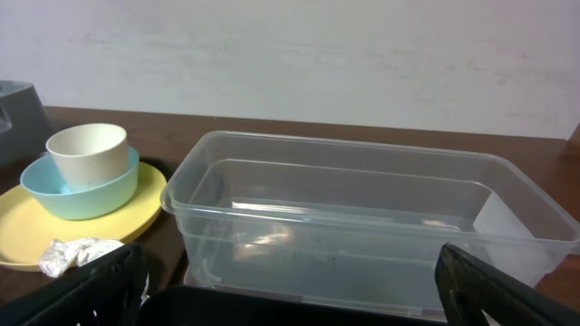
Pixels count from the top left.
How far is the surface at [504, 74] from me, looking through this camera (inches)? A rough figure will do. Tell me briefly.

21 in from the camera.

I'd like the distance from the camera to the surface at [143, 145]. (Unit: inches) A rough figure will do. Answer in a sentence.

The camera is 19 in from the surface at [143, 145].

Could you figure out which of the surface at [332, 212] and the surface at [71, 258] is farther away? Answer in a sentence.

That would be the surface at [332, 212].

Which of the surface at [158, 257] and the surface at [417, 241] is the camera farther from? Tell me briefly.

Probably the surface at [158, 257].

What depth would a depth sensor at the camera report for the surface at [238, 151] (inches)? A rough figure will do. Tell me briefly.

13 in, roughly.

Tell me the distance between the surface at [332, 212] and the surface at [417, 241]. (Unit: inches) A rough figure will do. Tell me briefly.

Somewhere around 6 in.

